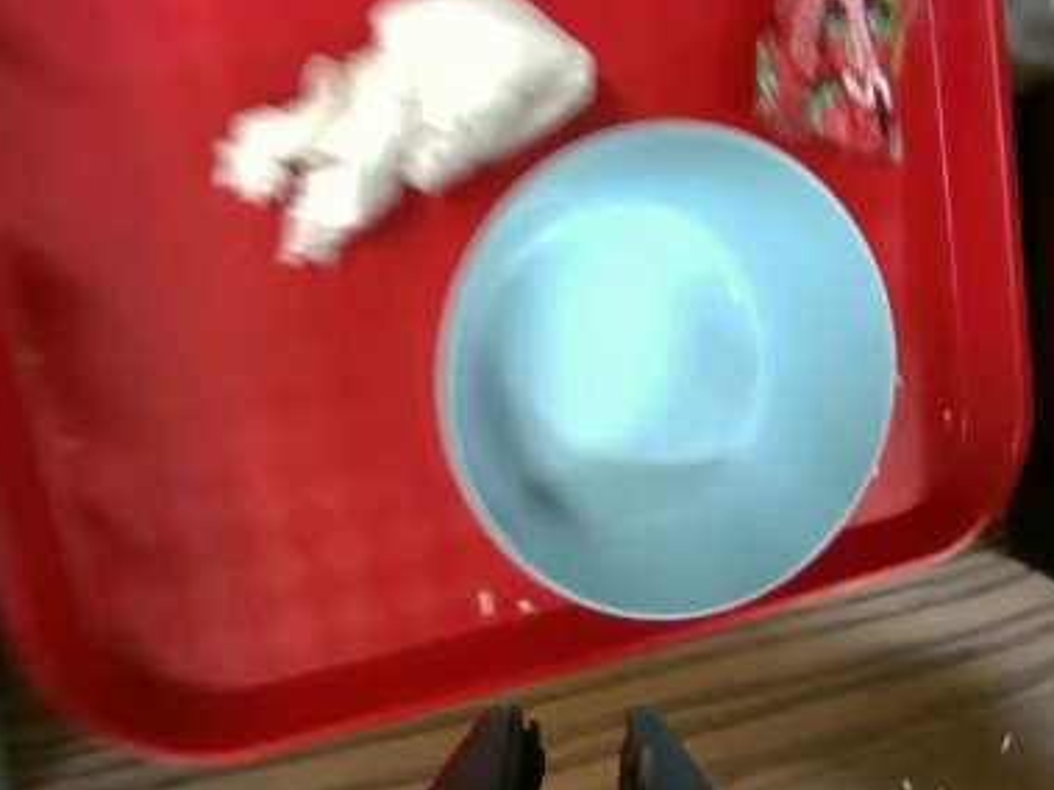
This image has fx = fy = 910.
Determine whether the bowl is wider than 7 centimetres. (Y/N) Y
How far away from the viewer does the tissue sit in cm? 20.6 centimetres
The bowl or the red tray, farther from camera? the bowl
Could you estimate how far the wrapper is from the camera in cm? 26.5 centimetres
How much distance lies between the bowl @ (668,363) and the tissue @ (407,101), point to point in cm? 10.3 centimetres
